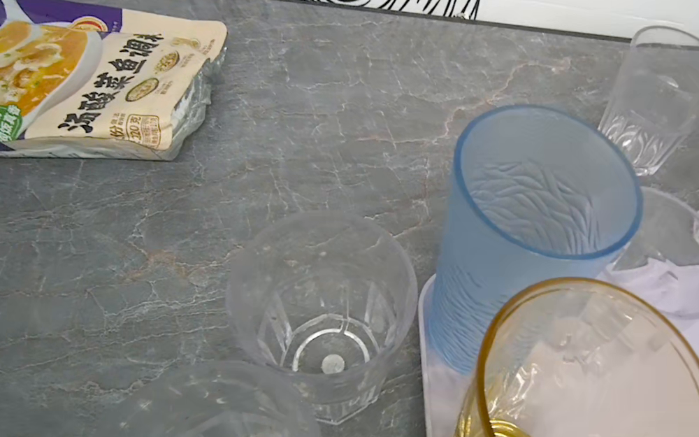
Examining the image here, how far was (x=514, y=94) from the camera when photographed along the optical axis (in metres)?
0.448

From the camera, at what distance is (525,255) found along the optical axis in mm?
167

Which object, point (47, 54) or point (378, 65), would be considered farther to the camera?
point (378, 65)

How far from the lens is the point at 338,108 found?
0.425 metres

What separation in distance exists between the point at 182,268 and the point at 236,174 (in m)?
0.081

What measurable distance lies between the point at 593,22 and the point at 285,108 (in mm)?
388

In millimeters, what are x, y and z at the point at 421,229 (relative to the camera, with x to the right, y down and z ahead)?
(56, 9, 352)

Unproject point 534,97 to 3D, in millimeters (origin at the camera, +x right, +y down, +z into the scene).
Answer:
(182, -110, 447)

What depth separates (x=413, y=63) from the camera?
1.534 ft

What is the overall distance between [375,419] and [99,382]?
15.3 cm

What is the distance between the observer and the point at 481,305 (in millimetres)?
211

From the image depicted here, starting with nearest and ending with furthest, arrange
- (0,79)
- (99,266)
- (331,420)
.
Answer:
1. (331,420)
2. (99,266)
3. (0,79)

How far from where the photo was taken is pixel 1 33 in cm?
43.9

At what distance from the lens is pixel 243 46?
1.536ft

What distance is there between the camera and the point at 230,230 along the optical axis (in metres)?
0.350

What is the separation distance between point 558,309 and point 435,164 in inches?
9.49

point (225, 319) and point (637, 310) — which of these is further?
point (225, 319)

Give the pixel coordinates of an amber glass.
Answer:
(590, 412)
